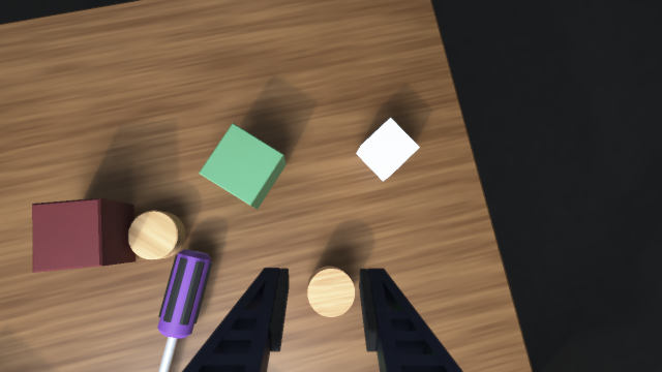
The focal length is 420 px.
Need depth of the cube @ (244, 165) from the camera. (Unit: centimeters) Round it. roughly 28 centimeters
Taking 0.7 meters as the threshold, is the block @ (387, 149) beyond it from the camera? no
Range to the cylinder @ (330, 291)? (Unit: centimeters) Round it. roughly 28 centimeters
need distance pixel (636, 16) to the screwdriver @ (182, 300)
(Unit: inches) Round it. roughly 50 inches
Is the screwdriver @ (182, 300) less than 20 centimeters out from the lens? no
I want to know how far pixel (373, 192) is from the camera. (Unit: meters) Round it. roughly 0.32 meters
